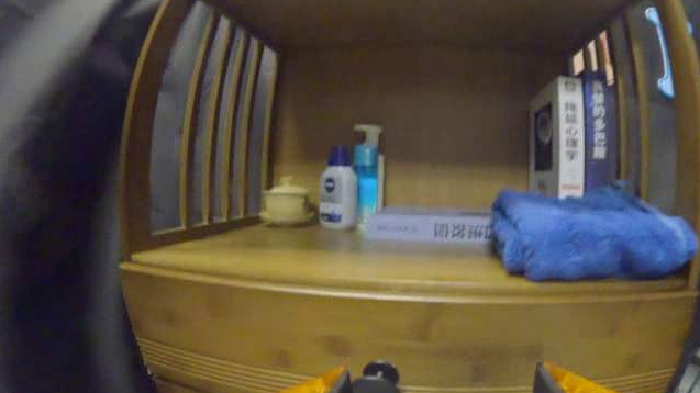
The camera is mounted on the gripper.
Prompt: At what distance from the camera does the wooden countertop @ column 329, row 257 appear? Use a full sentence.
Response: The distance from the camera to the wooden countertop @ column 329, row 257 comes out to 14.0 in.

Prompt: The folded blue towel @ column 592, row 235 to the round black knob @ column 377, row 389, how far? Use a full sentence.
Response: The segment joining the folded blue towel @ column 592, row 235 and the round black knob @ column 377, row 389 has a length of 8.3 in.

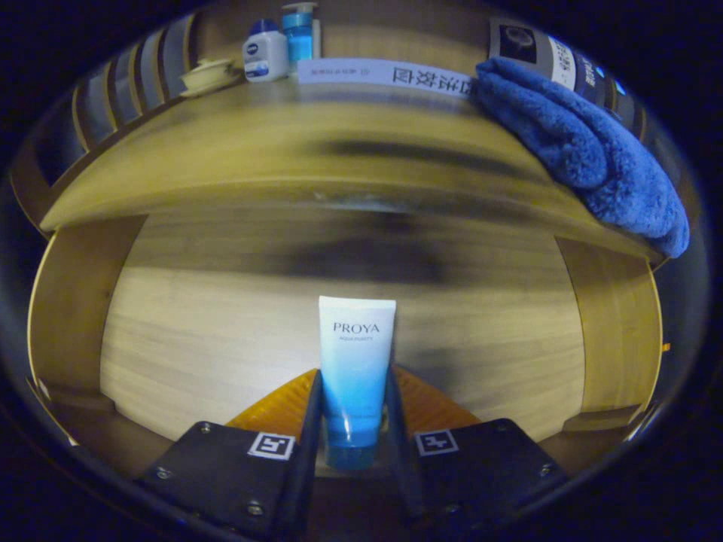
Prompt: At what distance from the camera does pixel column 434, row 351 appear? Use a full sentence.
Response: The distance from the camera to pixel column 434, row 351 comes out to 6.3 in.

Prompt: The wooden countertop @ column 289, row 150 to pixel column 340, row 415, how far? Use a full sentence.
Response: The segment joining the wooden countertop @ column 289, row 150 and pixel column 340, row 415 has a length of 5.9 in.

